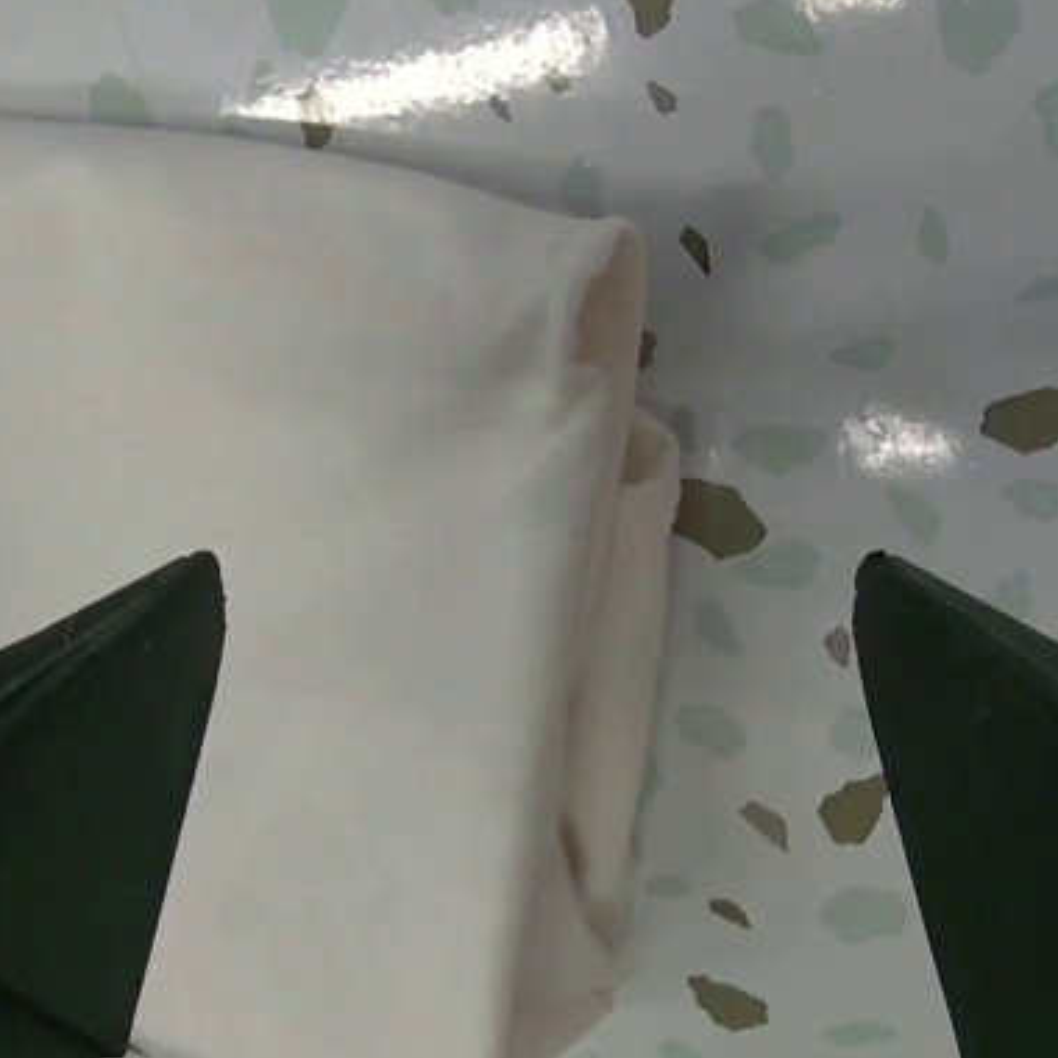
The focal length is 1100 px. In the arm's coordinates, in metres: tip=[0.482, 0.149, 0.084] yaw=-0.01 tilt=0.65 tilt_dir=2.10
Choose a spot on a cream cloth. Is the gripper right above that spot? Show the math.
Cream cloth: pixel (1, 366)
Going straight down, the gripper lands at: (661, 446)
Offset right in the image ≈ -0.158 m
Offset up in the image ≈ 0.001 m
Image right, in the arm's axes = (cos(yaw), sin(yaw)) = (cos(-0.01), sin(-0.01)) = (1.000, -0.010)
Image up, in the arm's axes = (-sin(yaw), cos(yaw)) = (0.010, 1.000)
Move = offset right · image right + offset up · image up = -0.158 · (1.000, -0.010) + 0.001 · (0.010, 1.000) = (-0.158, 0.003) m
Goal = tip + move = (0.482, 0.149) + (-0.158, 0.003) = (0.324, 0.152) m
Distance to move = √((-0.158)² + 0.003²) = 0.158 m
Lined up (within 0.02 m)? 0.158 ≥ 0.02, so no
